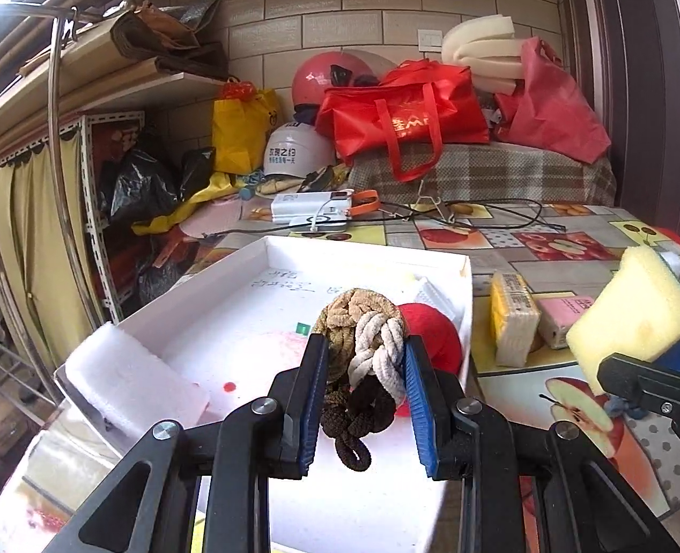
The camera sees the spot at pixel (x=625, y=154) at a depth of 601 mm.
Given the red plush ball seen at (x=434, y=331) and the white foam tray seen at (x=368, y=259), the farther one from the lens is the white foam tray.
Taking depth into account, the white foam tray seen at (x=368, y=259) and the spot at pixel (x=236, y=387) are 201 mm apart.
